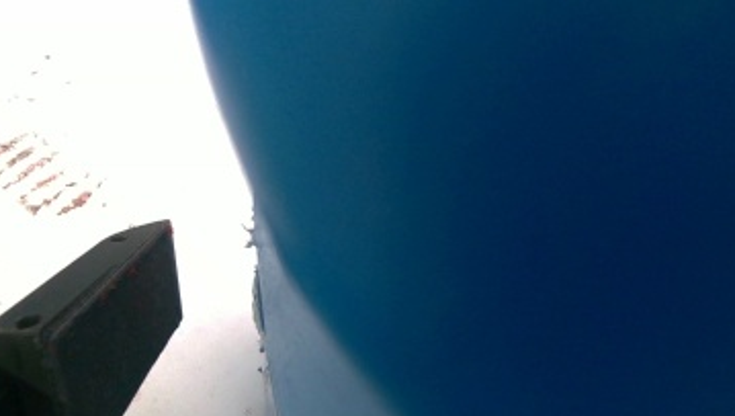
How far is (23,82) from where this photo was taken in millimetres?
241

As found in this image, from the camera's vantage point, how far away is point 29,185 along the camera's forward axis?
0.197 meters

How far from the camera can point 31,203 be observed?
0.626ft

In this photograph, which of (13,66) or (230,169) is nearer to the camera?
(230,169)

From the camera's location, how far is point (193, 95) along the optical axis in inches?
9.95

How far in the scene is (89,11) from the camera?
29.6cm

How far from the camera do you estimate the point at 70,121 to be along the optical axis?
0.227 metres

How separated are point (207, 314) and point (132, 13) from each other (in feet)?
0.798

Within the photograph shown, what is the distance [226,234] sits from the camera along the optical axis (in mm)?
194

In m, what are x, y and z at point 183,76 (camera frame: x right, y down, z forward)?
(-0.111, -0.079, 0.263)

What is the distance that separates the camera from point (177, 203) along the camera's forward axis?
0.201 metres

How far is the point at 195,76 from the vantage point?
26.3 centimetres

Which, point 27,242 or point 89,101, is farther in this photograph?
point 89,101

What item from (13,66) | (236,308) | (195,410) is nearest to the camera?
(195,410)

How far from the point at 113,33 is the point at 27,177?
0.130m

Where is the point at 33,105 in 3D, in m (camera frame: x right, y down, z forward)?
(-0.180, -0.055, 0.230)

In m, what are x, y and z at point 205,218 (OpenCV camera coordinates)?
(-0.073, 0.005, 0.199)

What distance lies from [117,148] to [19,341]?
18.4 centimetres

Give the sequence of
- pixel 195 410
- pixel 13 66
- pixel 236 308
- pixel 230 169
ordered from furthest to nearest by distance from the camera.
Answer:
pixel 13 66 → pixel 230 169 → pixel 236 308 → pixel 195 410

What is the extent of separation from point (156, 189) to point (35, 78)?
11.9 cm

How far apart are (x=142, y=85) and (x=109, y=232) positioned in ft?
0.352

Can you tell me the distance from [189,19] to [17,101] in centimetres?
12.3
